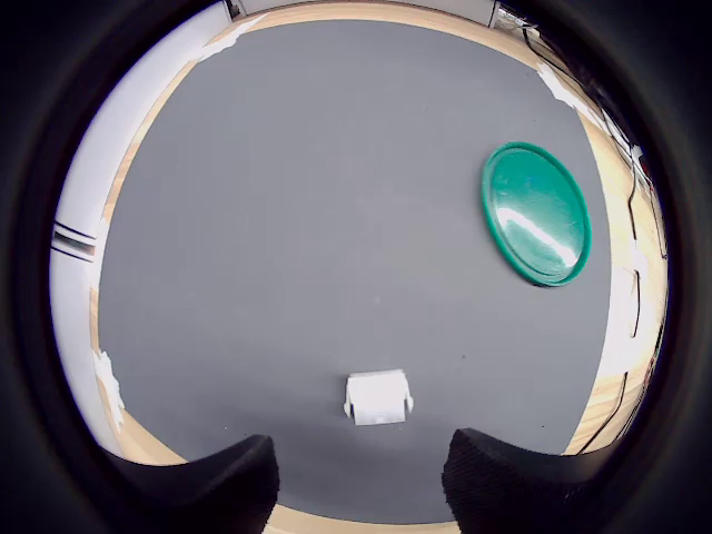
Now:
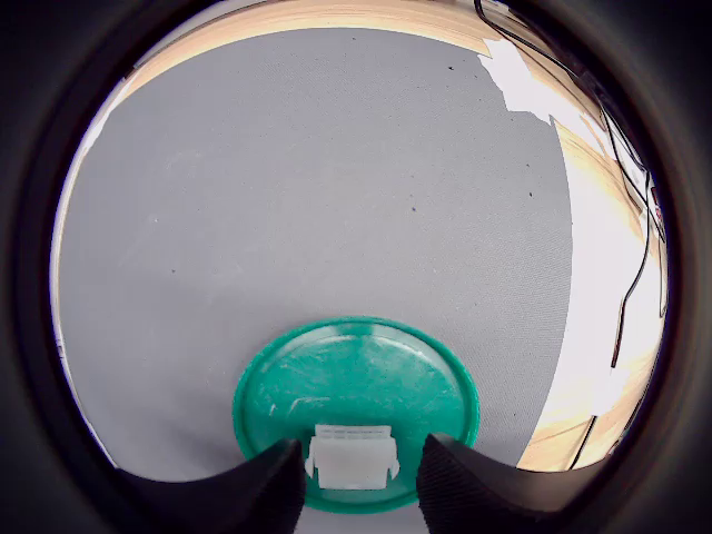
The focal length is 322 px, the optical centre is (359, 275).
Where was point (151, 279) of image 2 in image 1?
[401, 114]
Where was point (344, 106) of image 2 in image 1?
[495, 78]
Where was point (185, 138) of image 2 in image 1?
[407, 60]
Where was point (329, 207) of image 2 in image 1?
[505, 111]
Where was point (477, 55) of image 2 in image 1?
[536, 71]
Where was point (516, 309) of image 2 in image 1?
[580, 173]
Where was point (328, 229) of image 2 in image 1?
[508, 118]
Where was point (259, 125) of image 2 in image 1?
[459, 71]
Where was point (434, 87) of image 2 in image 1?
[526, 82]
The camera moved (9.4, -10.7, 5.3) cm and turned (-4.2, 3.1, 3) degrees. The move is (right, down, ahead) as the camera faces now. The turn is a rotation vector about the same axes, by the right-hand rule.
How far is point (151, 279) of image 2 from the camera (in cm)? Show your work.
Same point in image 1: (401, 114)
Lens distortion: too large to triangulate
Depth: about 9.7 cm
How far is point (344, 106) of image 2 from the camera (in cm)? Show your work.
Same point in image 1: (495, 78)
Lens distortion: too large to triangulate
Depth: about 10.1 cm
